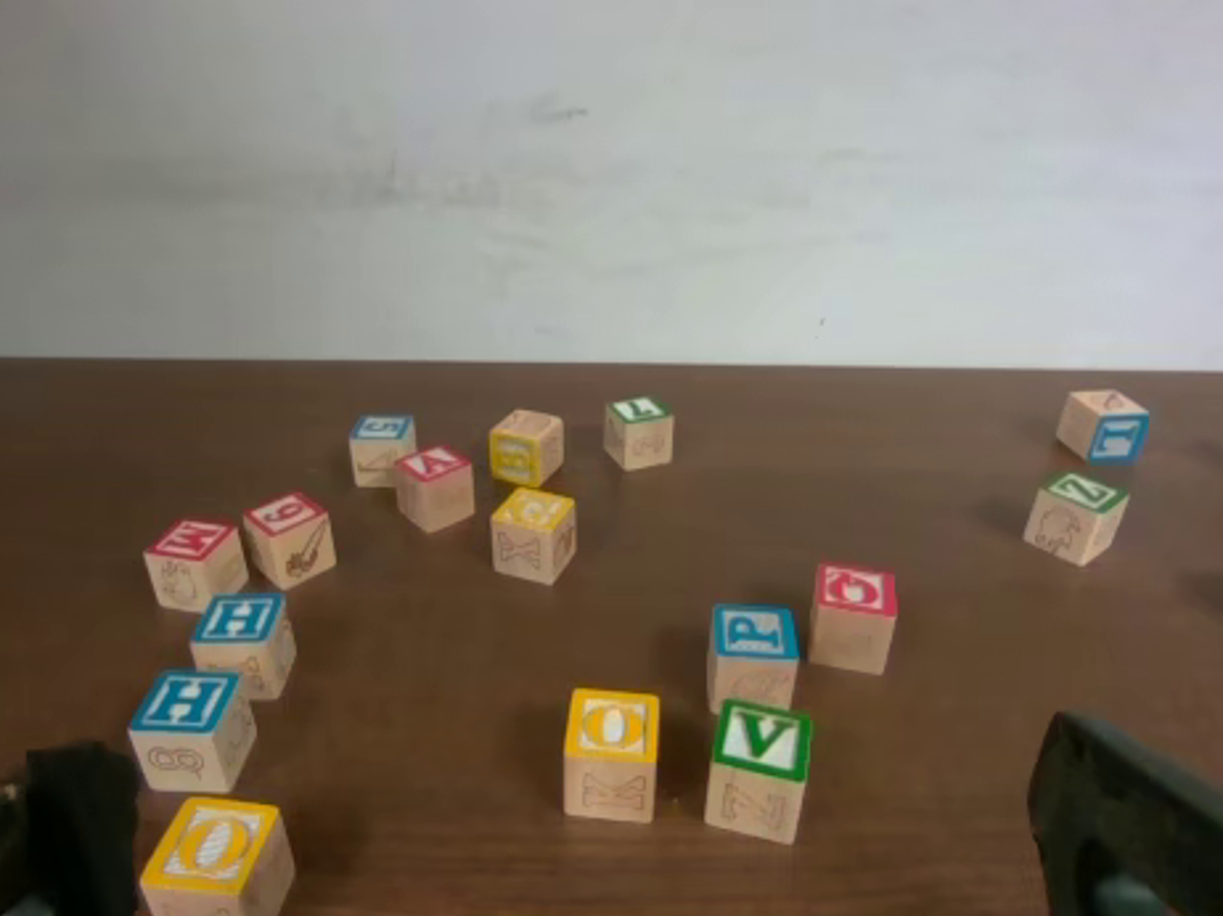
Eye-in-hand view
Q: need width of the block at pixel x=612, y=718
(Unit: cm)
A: 2.9 centimetres
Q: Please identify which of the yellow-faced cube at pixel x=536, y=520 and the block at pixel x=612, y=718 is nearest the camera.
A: the block
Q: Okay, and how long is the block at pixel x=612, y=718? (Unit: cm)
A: 4.2 centimetres
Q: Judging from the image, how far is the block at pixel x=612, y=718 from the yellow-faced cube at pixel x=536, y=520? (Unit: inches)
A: 4.9 inches
